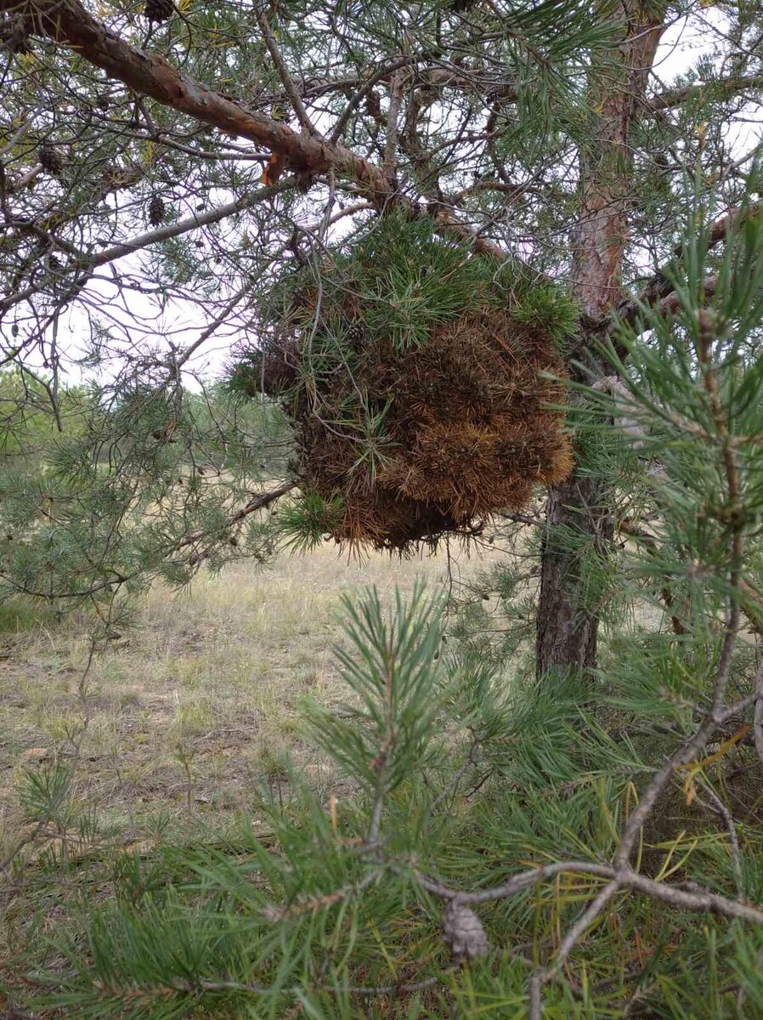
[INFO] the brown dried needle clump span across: 0.380 m
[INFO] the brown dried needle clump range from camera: 1.049 m
